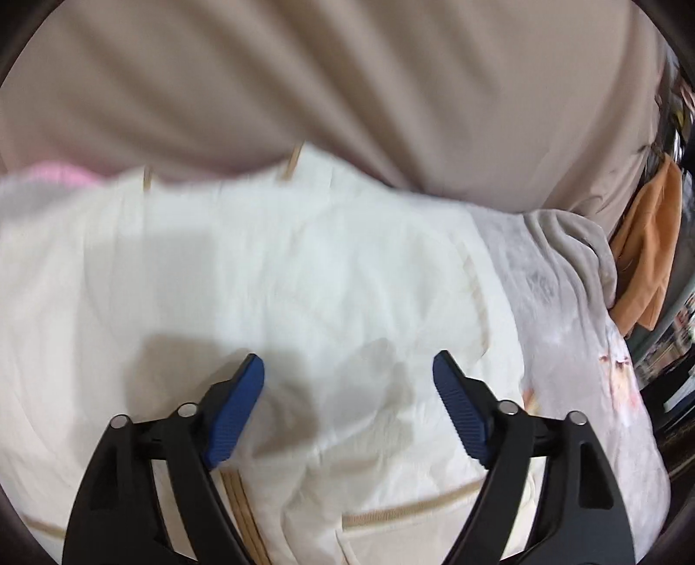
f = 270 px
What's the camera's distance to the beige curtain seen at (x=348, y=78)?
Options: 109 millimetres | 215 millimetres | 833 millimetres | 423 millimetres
215 millimetres
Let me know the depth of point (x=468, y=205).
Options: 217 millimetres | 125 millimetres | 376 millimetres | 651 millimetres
376 millimetres
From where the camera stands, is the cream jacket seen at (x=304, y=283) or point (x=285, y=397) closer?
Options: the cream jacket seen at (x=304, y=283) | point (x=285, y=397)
point (x=285, y=397)
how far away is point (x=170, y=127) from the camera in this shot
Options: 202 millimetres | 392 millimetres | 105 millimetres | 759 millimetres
202 millimetres
